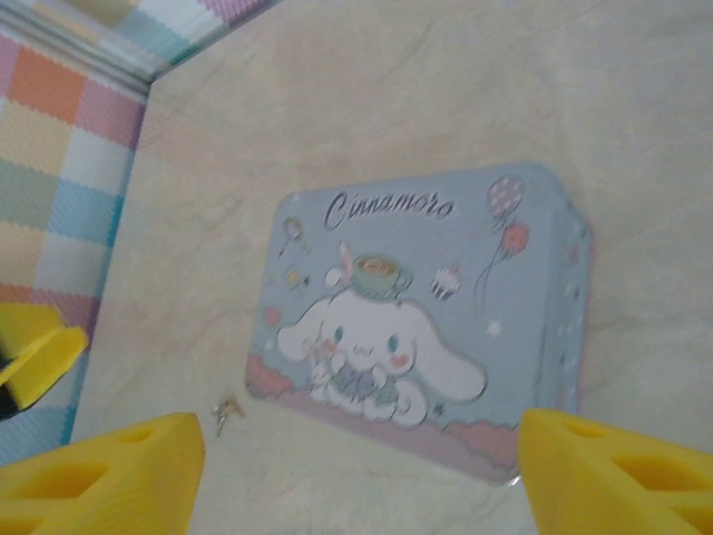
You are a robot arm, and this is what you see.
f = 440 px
<question>Say the depth of the key at (x=226, y=415). Measure in inches.</question>
<answer>15.6 inches</answer>
<question>How far does the point at (x=446, y=426) lie from the point of view of this shot? Measure in inches.</question>
<answer>7.1 inches</answer>
<question>How far away does the point at (x=576, y=216) sit from the point where this was shot? Measure in inches.</question>
<answer>7.9 inches</answer>
<question>please estimate depth for the point at (x=306, y=308)
Measure in inches.</question>
<answer>9.8 inches</answer>
<question>How much extra distance from the camera does the point at (x=533, y=62) have compared with the point at (x=547, y=488)? Measure in inches.</question>
<answer>7.5 inches</answer>
<question>Check: the point at (x=279, y=422) nearer than 30 inches to camera? (yes/no)</question>
<answer>yes</answer>
<question>Let me know the depth of the point at (x=527, y=99). Measure in inches.</question>
<answer>10.6 inches</answer>
